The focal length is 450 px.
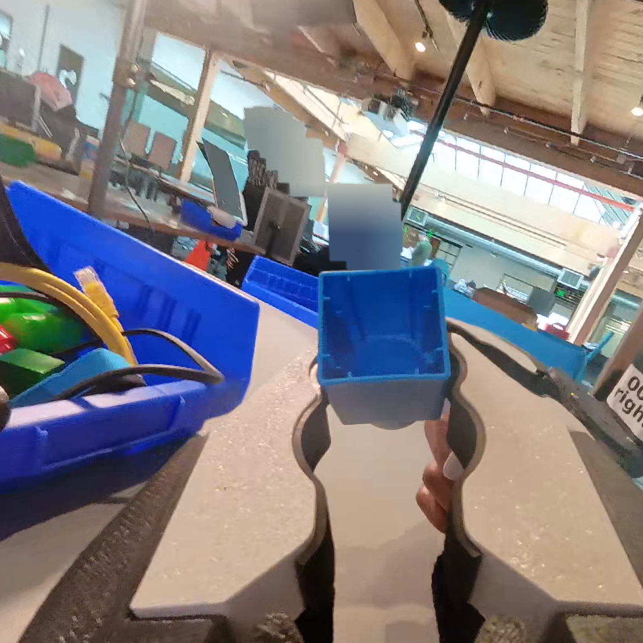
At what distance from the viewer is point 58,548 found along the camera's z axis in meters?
0.20

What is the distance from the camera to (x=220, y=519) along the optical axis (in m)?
0.07

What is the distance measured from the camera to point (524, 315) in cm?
113.0

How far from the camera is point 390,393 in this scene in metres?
0.12

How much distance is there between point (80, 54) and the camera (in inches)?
226.86

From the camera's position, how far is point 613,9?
3.63m

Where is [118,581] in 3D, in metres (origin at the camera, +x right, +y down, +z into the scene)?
(-0.029, 0.039, 0.066)

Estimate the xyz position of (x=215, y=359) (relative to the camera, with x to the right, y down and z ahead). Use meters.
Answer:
(-0.071, 0.031, 0.332)

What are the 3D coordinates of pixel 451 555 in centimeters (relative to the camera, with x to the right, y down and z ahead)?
(2.3, 4.2, 7.2)

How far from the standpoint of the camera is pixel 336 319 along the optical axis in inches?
5.07

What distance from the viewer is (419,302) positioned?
124 millimetres

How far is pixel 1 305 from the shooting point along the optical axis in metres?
0.36
